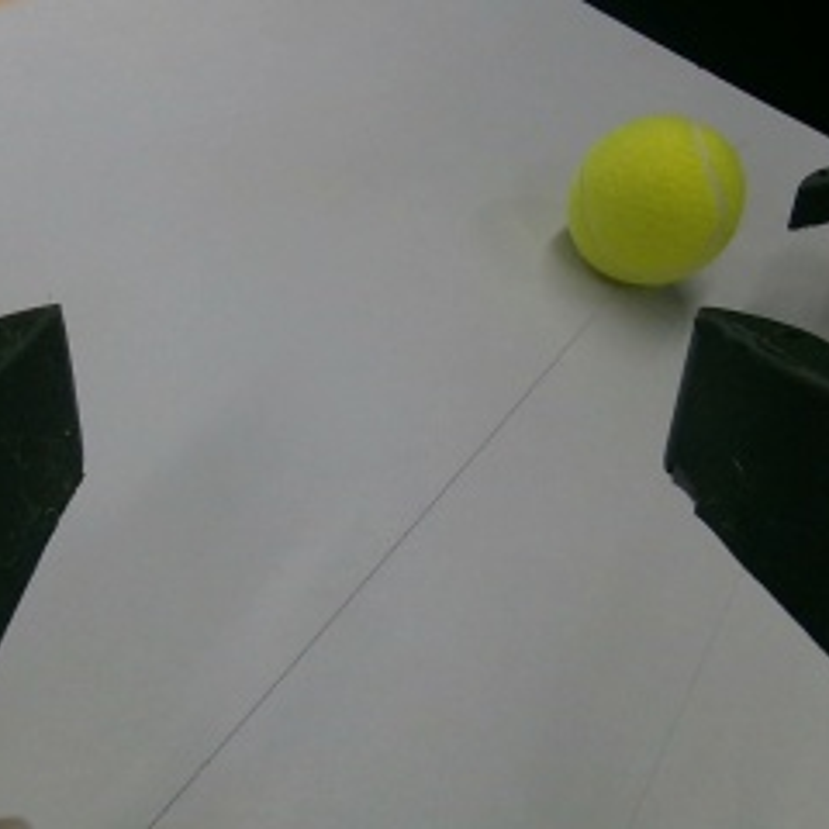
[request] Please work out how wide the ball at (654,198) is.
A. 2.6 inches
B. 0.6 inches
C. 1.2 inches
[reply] A
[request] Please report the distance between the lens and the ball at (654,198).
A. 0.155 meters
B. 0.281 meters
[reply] B
